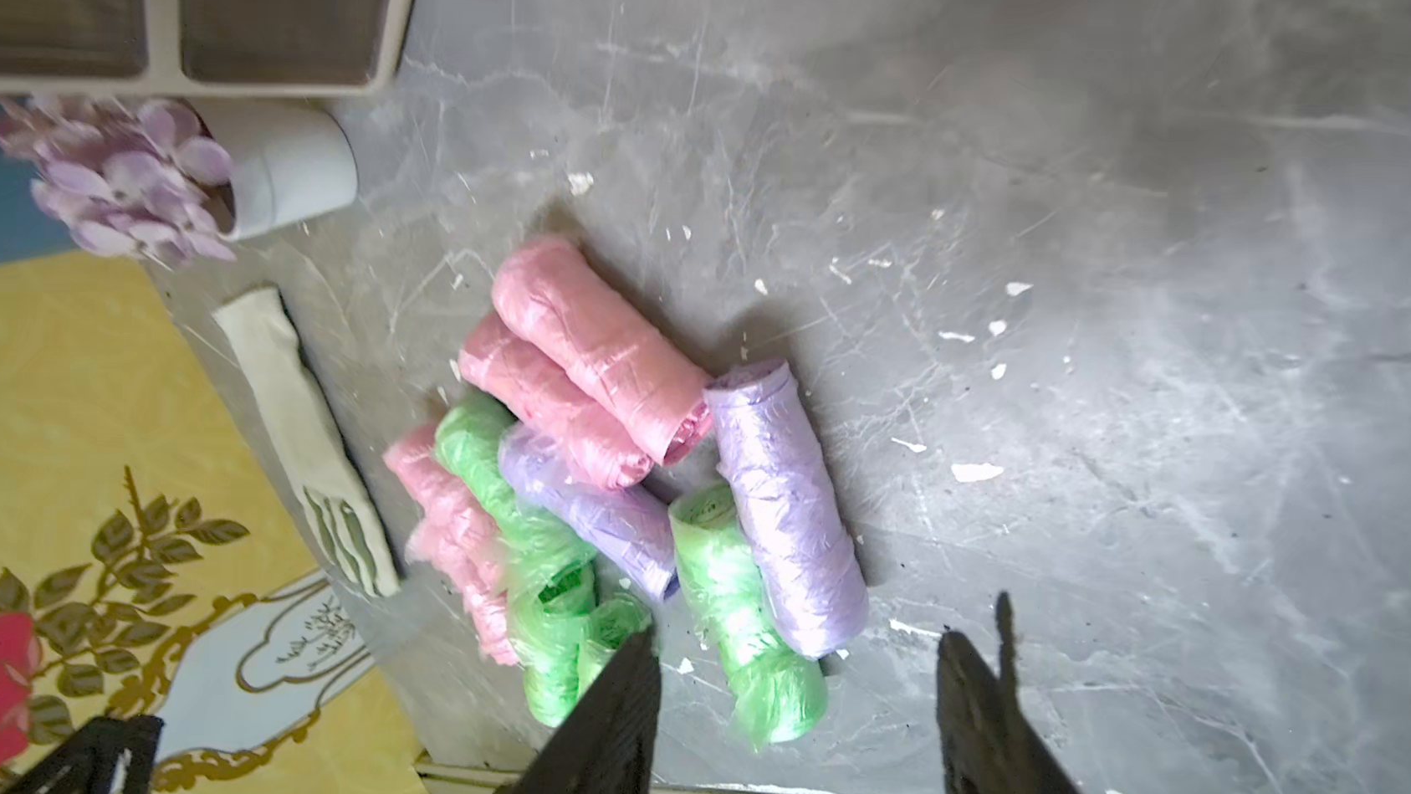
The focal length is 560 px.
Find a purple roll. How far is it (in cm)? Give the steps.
Pixel: (774, 469)
Edge pixels: (742, 526), (833, 493)
Size in pixels = √((833 - 742)² + (526 - 493)²) = 97 px
Physical size ≈ 3.5 cm
Distance = focal length × physical size / size in pixels = 560 × 3.5 / 97 = 20.2 cm
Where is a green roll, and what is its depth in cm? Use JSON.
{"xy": [779, 688], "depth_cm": 22.8}
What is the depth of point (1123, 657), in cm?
18.6
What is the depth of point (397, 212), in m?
0.322
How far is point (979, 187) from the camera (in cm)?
16.4
